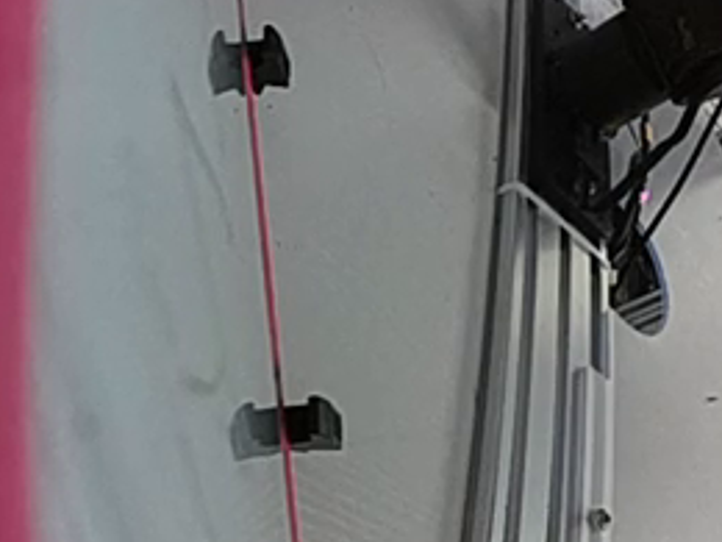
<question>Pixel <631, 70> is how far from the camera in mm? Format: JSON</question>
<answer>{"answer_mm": 541}</answer>
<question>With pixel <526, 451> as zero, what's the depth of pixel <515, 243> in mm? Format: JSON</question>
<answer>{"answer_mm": 67}</answer>
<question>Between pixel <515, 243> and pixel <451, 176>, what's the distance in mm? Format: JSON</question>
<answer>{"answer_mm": 48}</answer>
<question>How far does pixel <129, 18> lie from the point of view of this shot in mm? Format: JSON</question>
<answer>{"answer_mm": 347}</answer>
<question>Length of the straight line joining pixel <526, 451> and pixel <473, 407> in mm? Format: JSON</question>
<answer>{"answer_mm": 32}</answer>
